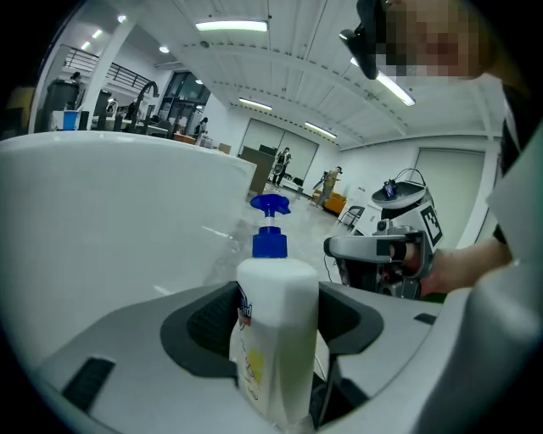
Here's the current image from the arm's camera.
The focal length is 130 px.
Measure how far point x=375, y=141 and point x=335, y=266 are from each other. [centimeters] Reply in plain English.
roughly 428cm
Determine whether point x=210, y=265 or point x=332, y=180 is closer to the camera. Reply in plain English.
The nearer one is point x=210, y=265.
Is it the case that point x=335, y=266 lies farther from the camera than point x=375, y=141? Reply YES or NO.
NO
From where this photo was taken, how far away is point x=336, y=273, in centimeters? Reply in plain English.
Point x=336, y=273 sits about 104cm away.
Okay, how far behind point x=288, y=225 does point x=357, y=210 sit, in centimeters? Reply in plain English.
About 146cm further away.
